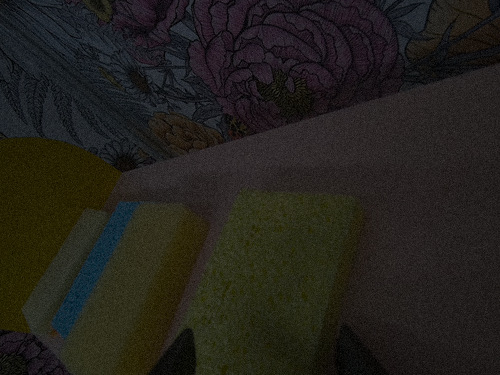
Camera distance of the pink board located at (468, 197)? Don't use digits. ninety-nine millimetres
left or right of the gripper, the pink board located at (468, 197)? right
